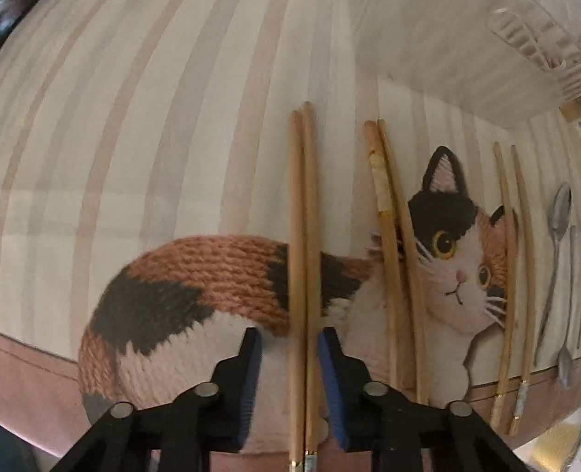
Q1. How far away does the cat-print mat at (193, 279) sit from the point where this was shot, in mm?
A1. 126 mm

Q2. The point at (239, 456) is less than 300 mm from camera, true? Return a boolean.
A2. True

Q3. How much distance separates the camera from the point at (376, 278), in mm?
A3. 139 mm

